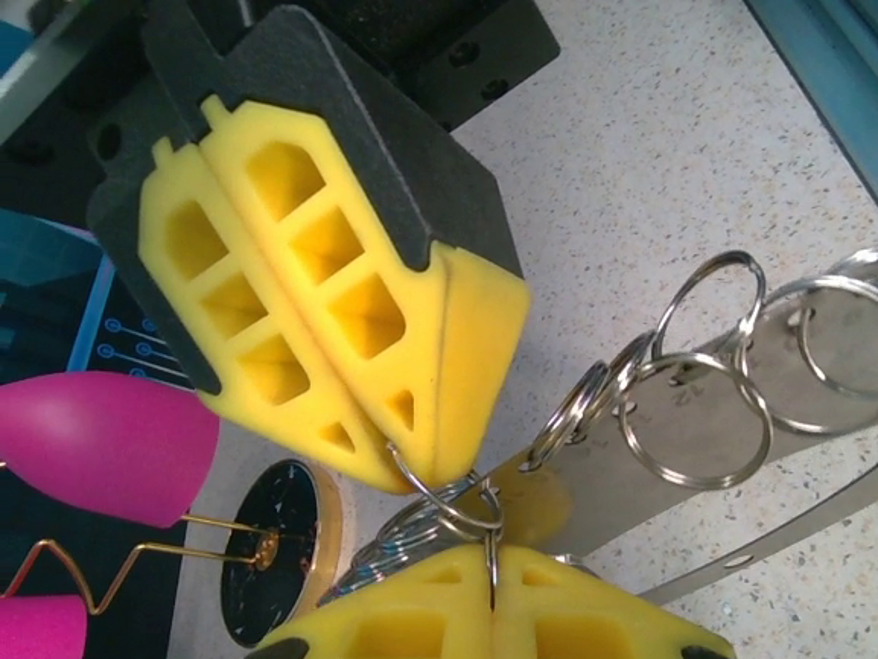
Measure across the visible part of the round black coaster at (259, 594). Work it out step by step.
Actual size ≈ 15.0 cm
Edges: (239, 643), (299, 463)
Apparent size = sqrt((299 - 239)^2 + (643 - 463)^2) = 190 px
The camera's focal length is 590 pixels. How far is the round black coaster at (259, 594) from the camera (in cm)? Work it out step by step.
Distance = focal length * actual size / apparent size = 590 * 15.0 / 190 = 46.6 cm
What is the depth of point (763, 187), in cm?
32.3
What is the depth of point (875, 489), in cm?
23.4
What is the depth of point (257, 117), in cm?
8.3
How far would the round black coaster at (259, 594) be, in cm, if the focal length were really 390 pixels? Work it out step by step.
Distance = focal length * actual size / apparent size = 390 * 15.0 / 190 = 30.8 cm
